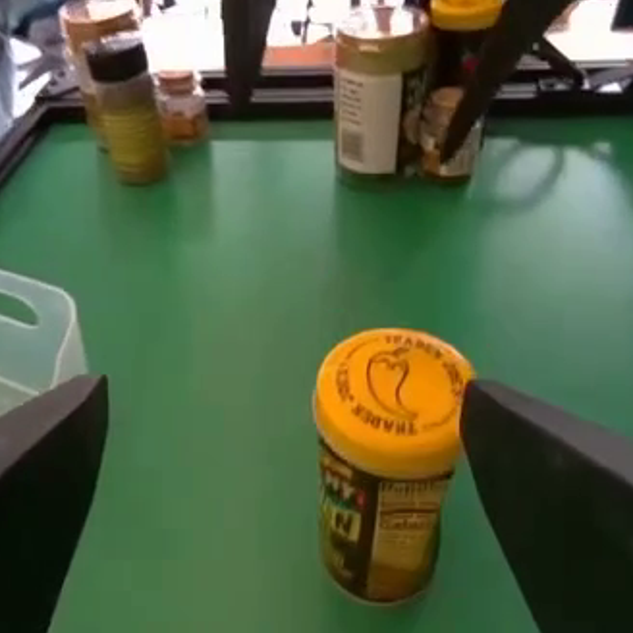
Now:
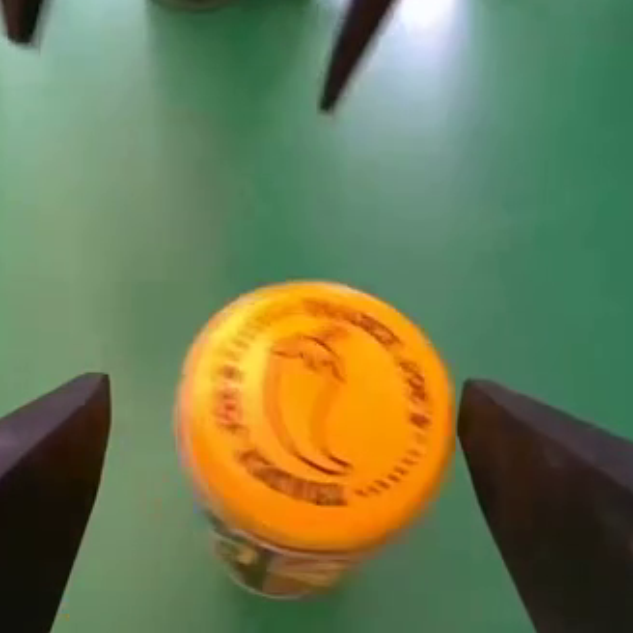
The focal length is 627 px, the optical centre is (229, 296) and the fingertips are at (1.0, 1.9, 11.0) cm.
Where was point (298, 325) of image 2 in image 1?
[379, 346]
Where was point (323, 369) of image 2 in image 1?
[395, 367]
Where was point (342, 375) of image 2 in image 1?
[407, 370]
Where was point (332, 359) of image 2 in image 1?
[400, 362]
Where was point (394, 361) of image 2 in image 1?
[441, 364]
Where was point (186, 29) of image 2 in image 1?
[364, 203]
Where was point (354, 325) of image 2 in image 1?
[415, 347]
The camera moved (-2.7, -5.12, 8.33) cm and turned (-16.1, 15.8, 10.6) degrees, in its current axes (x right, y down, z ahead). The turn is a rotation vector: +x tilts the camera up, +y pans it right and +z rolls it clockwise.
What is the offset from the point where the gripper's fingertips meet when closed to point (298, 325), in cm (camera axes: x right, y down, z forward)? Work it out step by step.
Match in image 1: (379, 346)
Lens distortion: small
Without the rotation = (379, 346) rotated by (16.1, -15.8, -10.6) degrees = (195, 156)
Disparity in y = 156 - 325 = -169 px
Pixels from centre = 156 - 296 = -140 px
Depth = (focal length * move down - pixels from centre * move ahead) / disparity = (627 * (-5.12) - (-140) * 8.33) / (-169) = (-3210.24 - (-1166.2)) / (-169) = -2044.04 / (-169) = 12.1 cm
Right of the camera = (x - centre x) * depth / focal length = (298 - 229) * 12.1 / 627 = 1.3 cm
Down from the camera = (y - centre y) * depth / focal length = (325 - 296) * 12.1 / 627 = 0.6 cm
From the fingertips = (right, down, depth) - fingertips = (1.3, 0.6, 12.1) - (1.0, 1.9, 11.0) = (0.3, -1.3, 1.1) cm
Between the fingers? no
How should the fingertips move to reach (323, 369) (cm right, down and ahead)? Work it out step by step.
Match in image 1: (395, 367)
Lens distortion: small
Without the rotation = (395, 367) rotated by (16.1, -15.8, -10.6) degrees = (213, 175)
Disparity in y = 175 - 369 = -194 px
Pixels from centre = 175 - 296 = -121 px
Depth = (focal length * move down - pixels from centre * move ahead) / disparity = (627 * (-5.12) - (-121) * 8.33) / (-194) = (-3210.24 - (-1007.93)) / (-194) = -2202.31 / (-194) = 11.4 cm
Right of the camera = (x - centre x) * depth / focal length = (323 - 229) * 11.4 / 627 = 1.7 cm
Down from the camera = (y - centre y) * depth / focal length = (369 - 296) * 11.4 / 627 = 1.3 cm
From the fingertips = (right, down, depth) - fingertips = (1.7, 1.3, 11.4) - (1.0, 1.9, 11.0) = (0.7, -0.6, 0.4) cm
Between the fingers? maybe
